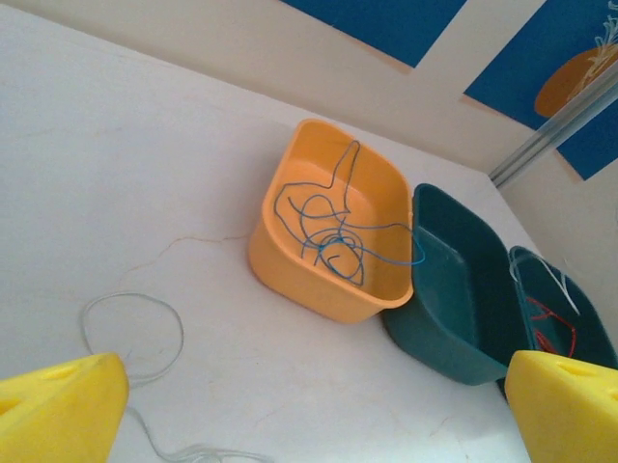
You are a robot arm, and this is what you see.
depth reading for the spot at x=426, y=232: 54.6 cm
distance from camera to the spot at x=118, y=421: 9.1 cm
distance from camera to the spot at x=533, y=247: 74.1 cm
front-most of the spot at x=601, y=391, the spot at x=302, y=88: the spot at x=601, y=391
camera proximity the spot at x=338, y=76 vs the spot at x=175, y=340: the spot at x=175, y=340
the spot at x=175, y=340 to the spot at x=533, y=247 dist: 71.1 cm
est. distance the spot at x=302, y=88 to the spot at x=118, y=421: 57.0 cm
